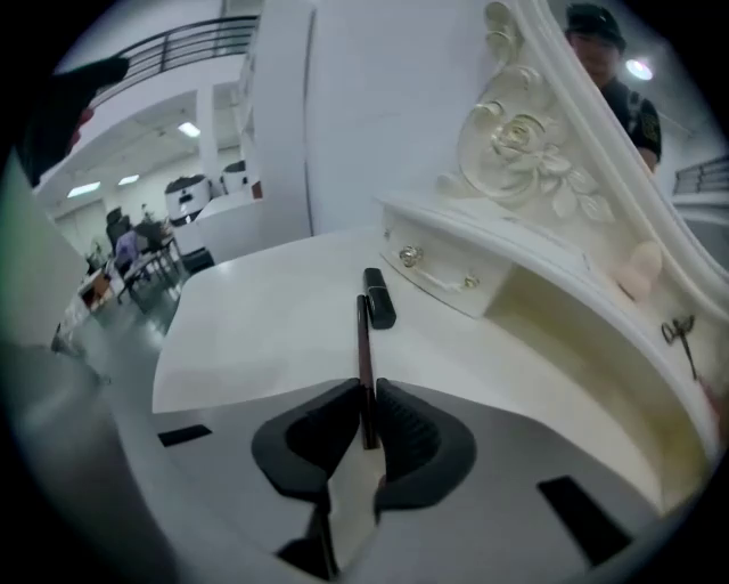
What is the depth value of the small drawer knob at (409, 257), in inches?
7.1 in
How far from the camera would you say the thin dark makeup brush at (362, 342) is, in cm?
14.1 cm
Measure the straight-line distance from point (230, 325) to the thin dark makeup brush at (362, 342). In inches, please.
5.6 in
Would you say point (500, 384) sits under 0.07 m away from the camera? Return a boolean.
false
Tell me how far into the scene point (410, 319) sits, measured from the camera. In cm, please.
16.6 cm
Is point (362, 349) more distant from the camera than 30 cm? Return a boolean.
false
